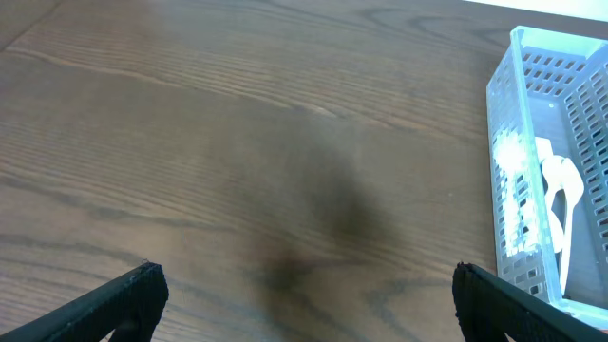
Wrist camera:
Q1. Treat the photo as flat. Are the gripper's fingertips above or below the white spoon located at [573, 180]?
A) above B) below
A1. B

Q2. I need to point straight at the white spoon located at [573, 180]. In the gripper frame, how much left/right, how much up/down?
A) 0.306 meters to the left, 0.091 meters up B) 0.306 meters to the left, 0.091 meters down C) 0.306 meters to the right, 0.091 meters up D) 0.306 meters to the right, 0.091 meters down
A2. D

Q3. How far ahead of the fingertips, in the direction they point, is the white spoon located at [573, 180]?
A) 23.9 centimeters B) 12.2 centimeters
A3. A

